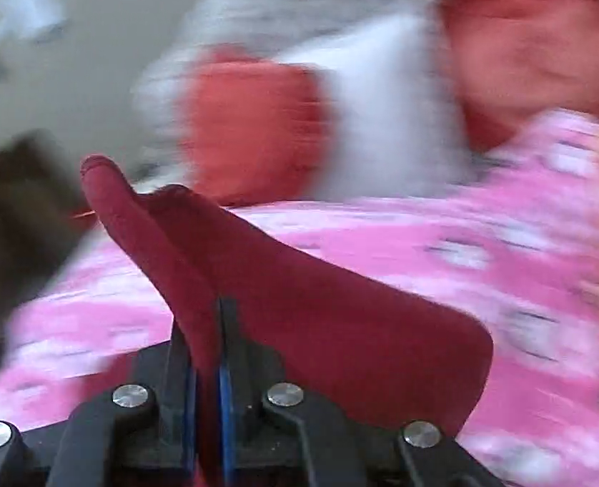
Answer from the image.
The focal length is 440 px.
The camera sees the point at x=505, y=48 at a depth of 67.3 centimetres.
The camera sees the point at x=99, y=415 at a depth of 7.2 centimetres.
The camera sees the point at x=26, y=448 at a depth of 6.4 centimetres.
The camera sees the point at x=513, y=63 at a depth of 65.8 centimetres.
